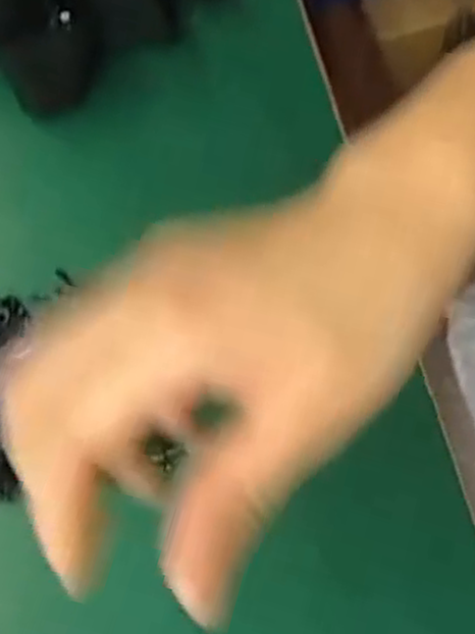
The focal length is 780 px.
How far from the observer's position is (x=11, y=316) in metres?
0.312

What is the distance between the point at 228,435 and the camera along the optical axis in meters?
0.199

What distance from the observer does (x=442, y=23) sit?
728 millimetres

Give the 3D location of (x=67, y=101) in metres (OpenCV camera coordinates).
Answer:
(-0.075, -0.095, 0.343)

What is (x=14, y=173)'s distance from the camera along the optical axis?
0.350 metres

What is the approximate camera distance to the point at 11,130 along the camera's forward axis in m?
0.352

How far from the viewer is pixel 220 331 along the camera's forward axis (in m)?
0.189

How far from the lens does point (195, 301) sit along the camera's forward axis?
0.192 meters

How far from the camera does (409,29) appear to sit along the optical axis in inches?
28.79

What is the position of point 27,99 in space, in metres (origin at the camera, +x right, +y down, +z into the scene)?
(-0.090, -0.094, 0.334)

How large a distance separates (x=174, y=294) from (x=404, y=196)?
6.8 cm

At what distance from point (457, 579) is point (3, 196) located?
286 millimetres

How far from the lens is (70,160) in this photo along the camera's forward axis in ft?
1.169

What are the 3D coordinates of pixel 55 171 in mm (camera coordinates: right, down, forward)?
(-82, -66, 355)
